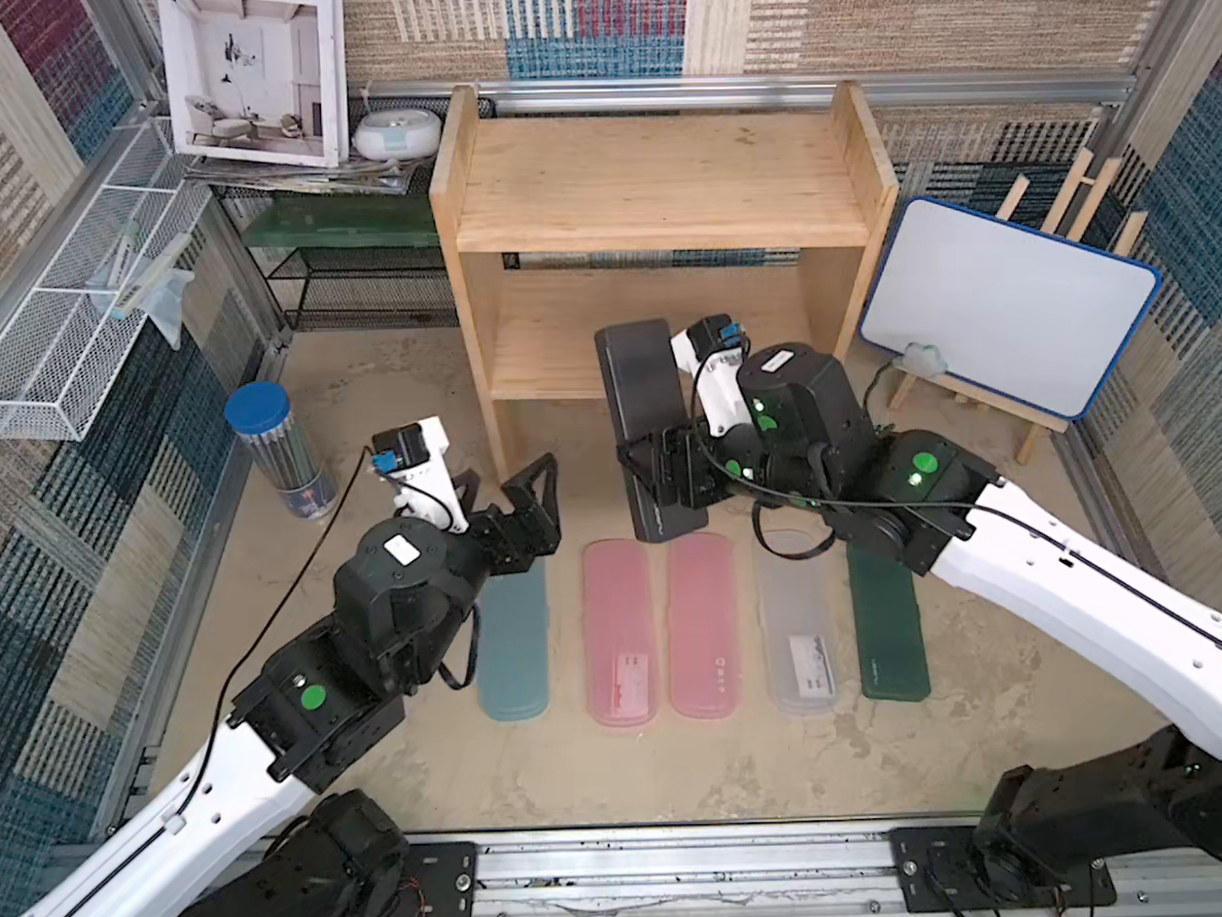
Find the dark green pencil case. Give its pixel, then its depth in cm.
(893, 663), 86.2 cm
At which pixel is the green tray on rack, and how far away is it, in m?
(288, 220), 1.010 m
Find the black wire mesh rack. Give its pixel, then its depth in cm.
(315, 287), 120.0 cm
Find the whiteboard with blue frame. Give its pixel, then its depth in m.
(1055, 321), 0.923 m
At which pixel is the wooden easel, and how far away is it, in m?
(1090, 214), 0.900 m
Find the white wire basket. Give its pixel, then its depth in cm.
(52, 368), 72.0 cm
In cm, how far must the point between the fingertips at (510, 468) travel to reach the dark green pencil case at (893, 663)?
49.0
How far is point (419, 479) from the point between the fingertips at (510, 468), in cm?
12.0
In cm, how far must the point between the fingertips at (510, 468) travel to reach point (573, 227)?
22.5
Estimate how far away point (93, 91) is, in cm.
86.1
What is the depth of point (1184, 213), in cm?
90.8
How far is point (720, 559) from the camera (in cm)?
96.9
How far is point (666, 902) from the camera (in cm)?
74.7
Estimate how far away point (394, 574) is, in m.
0.488
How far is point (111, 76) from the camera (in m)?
0.892
